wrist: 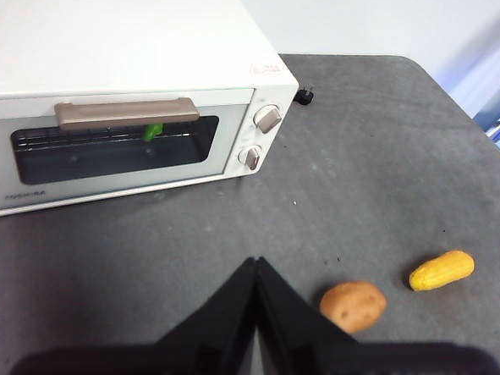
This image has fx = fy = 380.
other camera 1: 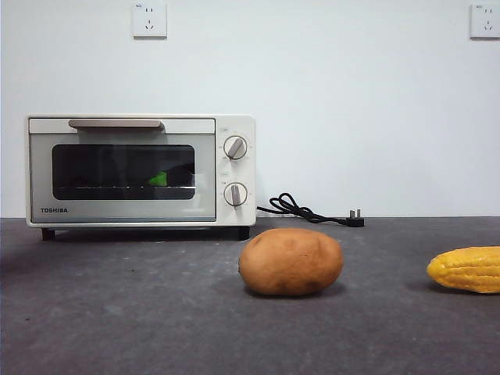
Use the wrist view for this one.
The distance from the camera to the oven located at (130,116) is 373 mm.
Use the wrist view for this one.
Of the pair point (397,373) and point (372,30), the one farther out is point (372,30).
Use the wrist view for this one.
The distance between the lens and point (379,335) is 523 mm.
